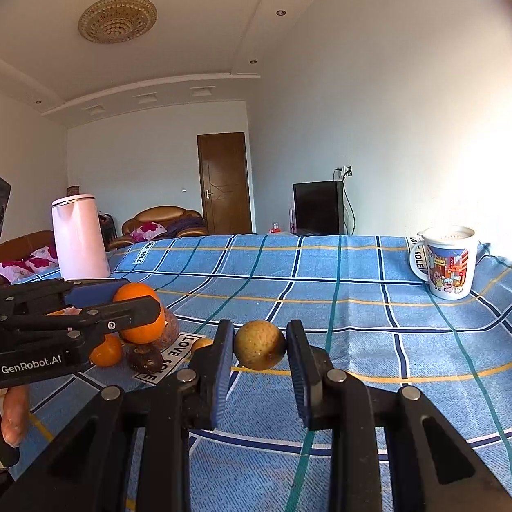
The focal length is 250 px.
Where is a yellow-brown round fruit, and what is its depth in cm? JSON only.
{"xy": [260, 345], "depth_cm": 10.7}
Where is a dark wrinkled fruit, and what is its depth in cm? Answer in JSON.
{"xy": [144, 358], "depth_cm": 21.1}
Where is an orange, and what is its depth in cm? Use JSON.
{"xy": [147, 334], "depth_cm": 15.8}
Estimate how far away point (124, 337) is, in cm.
15.7
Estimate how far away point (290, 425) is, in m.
0.149
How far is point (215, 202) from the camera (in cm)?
448.4
